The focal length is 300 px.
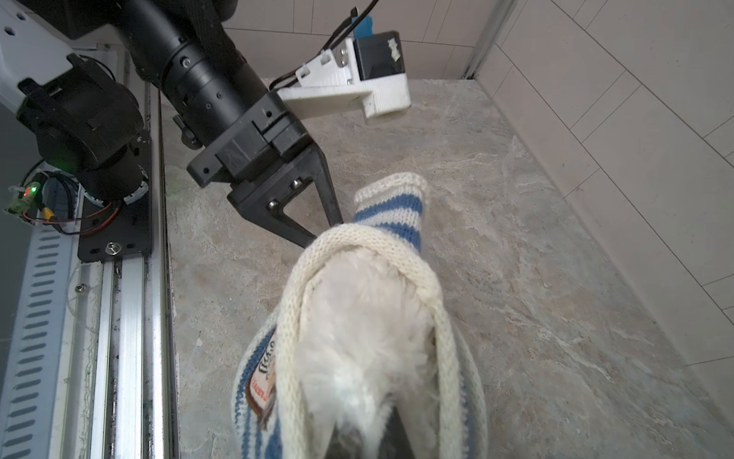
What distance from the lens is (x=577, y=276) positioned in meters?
0.518

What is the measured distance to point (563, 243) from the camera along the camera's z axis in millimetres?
553

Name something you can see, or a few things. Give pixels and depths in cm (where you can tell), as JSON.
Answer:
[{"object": "navy-and-white striped shirt", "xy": [394, 216], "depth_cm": 14.0}, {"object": "white fluffy teddy bear", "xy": [366, 345]}]

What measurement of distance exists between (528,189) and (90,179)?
69.2 cm

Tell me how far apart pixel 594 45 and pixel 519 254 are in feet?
1.293

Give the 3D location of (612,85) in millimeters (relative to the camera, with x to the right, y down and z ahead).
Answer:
(439, -241, 552)

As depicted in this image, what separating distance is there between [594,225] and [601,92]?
0.233 m

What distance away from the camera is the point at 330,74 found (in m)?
0.190

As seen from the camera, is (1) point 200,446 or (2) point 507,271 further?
(2) point 507,271

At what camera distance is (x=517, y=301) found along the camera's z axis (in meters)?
0.461

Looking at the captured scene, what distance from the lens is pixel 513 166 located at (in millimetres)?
636

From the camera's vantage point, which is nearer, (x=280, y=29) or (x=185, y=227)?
(x=185, y=227)

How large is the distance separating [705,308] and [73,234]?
886mm

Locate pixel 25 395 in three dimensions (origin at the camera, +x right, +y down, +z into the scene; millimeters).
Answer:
(-319, 144, 267)

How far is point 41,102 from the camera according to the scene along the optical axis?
0.822 ft

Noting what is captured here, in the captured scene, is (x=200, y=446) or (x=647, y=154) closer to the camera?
(x=200, y=446)

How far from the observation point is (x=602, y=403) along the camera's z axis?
0.408 metres

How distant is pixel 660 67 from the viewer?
0.492 meters
